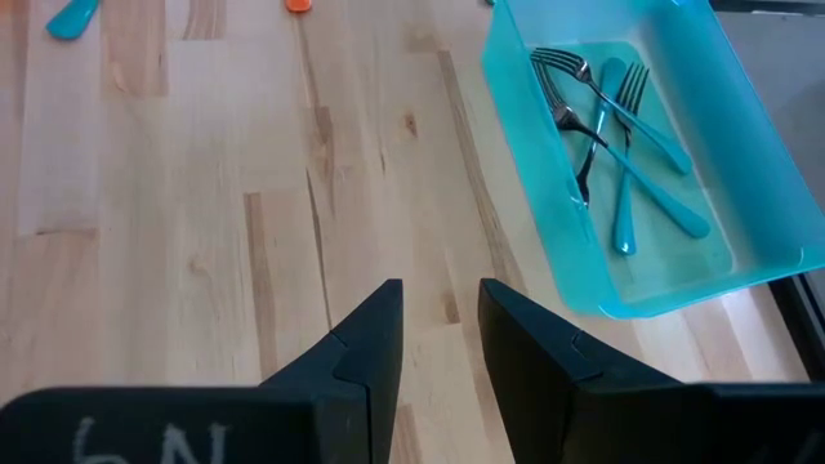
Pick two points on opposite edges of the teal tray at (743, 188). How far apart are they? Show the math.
True size ≈ 19.4 cm
Edges: (521, 180), (758, 100)
Size in the image = √((758 - 521)² + (180 - 100)²) = 250 px
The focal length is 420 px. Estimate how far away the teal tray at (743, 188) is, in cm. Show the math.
Depth = focal length × true size / size in the image = 420 × 19.4 / 250 = 32.6 cm
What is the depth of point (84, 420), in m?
0.03
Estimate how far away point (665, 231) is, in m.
0.34
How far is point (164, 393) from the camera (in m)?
0.03
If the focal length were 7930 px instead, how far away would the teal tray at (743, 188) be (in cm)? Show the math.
Depth = focal length × true size / size in the image = 7930 × 19.4 / 250 = 615.4 cm
